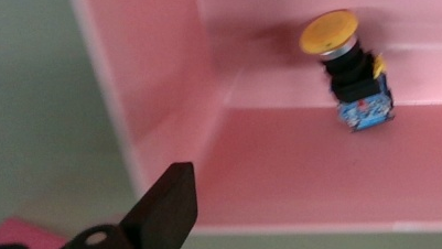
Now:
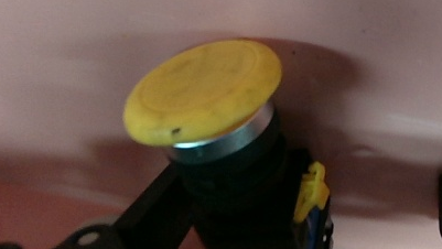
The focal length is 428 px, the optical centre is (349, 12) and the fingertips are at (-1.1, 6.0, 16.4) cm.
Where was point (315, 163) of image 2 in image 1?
[378, 56]
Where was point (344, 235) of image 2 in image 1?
[397, 93]
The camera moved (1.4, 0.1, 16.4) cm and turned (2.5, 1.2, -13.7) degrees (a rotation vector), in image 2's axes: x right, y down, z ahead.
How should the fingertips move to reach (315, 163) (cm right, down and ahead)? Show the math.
Match in image 1: (378, 56)
Lens distortion: small
Corrected for the turn = (378, 56) rotated by (-2.5, -1.2, 13.7) degrees = (356, 79)
Disparity in y = 79 - 163 = -84 px
Pixels from centre = 79 - 12 = 67 px
Depth = (focal length * move down - pixels from centre * move ahead) / disparity = (428 * 0.1 - 67 * 16.4) / (-84) = (42.8 - 1098.8) / (-84) = -1056 / (-84) = 12.6 cm
Right of the camera = (x - centre x) * depth / focal length = (315 - 349) * 12.6 / 428 = -1.0 cm
Down from the camera = (y - centre y) * depth / focal length = (163 - 12) * 12.6 / 428 = 4.4 cm
Offset = (right, down, depth) - fingertips = (-1.0, 4.4, 12.6) - (-1.1, 6.0, 16.4) = (0.1, -1.6, -3.8) cm
Would the fingertips close on that exact spot? no
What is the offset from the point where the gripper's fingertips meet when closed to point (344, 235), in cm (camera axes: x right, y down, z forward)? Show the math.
Match in image 1: (397, 93)
Lens distortion: small
Corrected for the turn = (397, 93) rotated by (-2.5, -1.2, 13.7) degrees = (366, 120)
Disparity in y = 120 - 235 = -115 px
Pixels from centre = 120 - 12 = 108 px
Depth = (focal length * move down - pixels from centre * move ahead) / disparity = (428 * 0.1 - 108 * 16.4) / (-115) = (42.8 - 1771.2) / (-115) = -1728.4 / (-115) = 15.0 cm
Right of the camera = (x - centre x) * depth / focal length = (344 - 349) * 15.0 / 428 = -0.2 cm
Down from the camera = (y - centre y) * depth / focal length = (235 - 12) * 15.0 / 428 = 7.8 cm
Offset = (right, down, depth) - fingertips = (-0.2, 7.8, 15.0) - (-1.1, 6.0, 16.4) = (0.9, 1.8, -1.4) cm
Would the fingertips close on that exact spot? maybe
